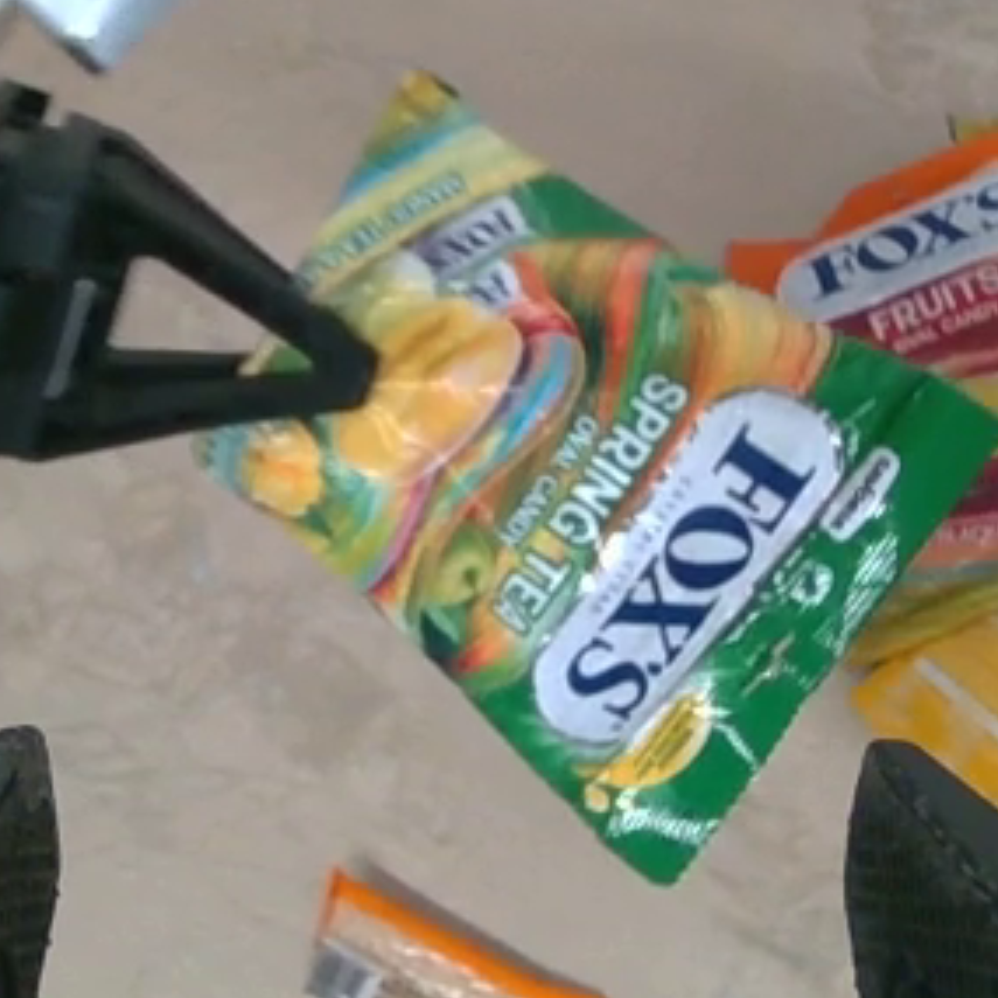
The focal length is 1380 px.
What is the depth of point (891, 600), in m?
0.426
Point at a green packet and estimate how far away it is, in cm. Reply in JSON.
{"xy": [635, 491], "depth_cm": 31.8}
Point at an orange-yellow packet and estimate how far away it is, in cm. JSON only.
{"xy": [985, 260], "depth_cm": 45.8}
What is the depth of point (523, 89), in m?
0.619
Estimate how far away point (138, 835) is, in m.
0.495
